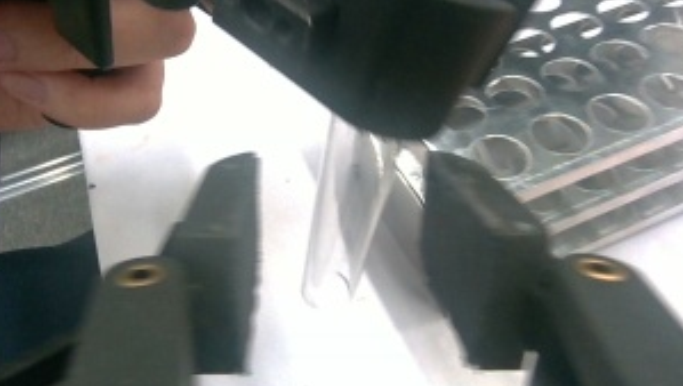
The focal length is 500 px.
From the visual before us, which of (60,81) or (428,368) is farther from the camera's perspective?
(428,368)

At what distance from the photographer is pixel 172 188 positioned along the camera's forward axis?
0.261 m

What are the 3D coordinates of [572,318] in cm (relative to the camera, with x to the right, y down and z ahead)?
(3.1, 1.7, 6.8)

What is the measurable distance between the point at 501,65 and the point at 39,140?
4.535 feet

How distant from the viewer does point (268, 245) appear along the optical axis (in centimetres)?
23.4

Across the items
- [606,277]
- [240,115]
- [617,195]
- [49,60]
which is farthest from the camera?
[240,115]

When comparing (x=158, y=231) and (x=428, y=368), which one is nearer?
(x=428, y=368)

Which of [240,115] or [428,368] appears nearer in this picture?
[428,368]

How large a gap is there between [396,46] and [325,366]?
16.0 cm

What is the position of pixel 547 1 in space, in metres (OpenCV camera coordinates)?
(0.088, -0.083, 0.222)

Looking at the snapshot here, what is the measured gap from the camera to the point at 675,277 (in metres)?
0.215

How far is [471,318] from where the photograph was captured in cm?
8.5

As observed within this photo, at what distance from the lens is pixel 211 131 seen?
0.947ft

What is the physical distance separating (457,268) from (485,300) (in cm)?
1.0

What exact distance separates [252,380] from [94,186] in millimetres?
147

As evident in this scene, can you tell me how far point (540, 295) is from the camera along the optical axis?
0.255 ft

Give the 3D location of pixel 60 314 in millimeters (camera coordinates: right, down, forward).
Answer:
(-158, 68, 267)

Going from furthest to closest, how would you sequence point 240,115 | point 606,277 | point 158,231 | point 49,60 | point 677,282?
point 240,115, point 158,231, point 677,282, point 49,60, point 606,277

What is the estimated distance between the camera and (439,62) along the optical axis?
2.51 inches

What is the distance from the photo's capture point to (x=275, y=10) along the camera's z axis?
0.223 feet

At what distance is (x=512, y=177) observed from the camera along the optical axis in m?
0.159

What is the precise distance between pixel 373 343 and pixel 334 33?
158mm

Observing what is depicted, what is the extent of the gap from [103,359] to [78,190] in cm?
125.8
